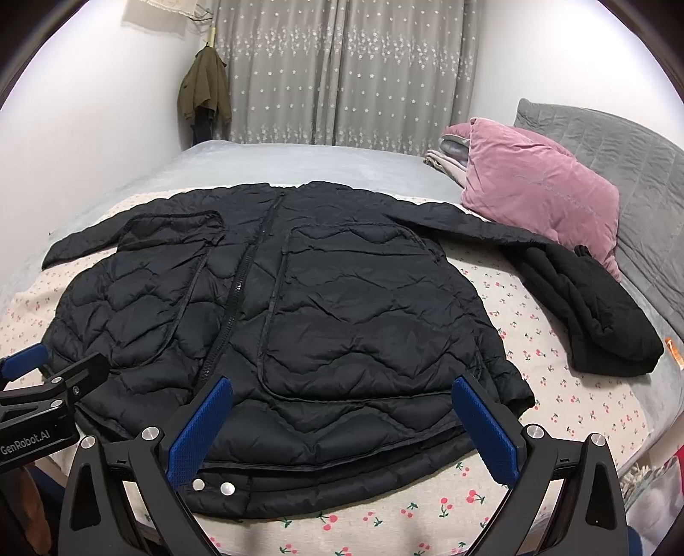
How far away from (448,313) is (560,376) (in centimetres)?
19.7

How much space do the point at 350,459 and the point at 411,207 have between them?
47.4 centimetres

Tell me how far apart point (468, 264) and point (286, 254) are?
317 millimetres

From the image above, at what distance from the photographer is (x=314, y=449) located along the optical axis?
17.0 centimetres

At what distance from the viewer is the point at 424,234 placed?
45.7cm

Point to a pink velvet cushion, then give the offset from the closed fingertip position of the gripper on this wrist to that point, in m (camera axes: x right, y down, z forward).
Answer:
[539,201], offset (0.562, -0.320, 0.444)

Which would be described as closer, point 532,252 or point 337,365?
point 337,365

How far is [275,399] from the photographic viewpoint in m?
0.201

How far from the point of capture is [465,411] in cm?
9.3

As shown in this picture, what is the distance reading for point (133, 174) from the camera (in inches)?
53.40

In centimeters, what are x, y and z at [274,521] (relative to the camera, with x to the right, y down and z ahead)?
(-5.1, 16.3, 14.0)

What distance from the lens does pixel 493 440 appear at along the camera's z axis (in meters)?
0.068

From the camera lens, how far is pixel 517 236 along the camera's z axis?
17.50 inches

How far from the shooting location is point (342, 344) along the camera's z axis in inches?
9.17

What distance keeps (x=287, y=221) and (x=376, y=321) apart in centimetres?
27.3

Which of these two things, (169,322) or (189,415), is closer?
(189,415)

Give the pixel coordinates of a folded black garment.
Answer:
(590, 317)

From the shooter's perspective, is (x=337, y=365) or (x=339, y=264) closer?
(x=337, y=365)

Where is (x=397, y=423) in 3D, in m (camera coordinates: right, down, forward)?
(0.043, 0.099, 0.195)
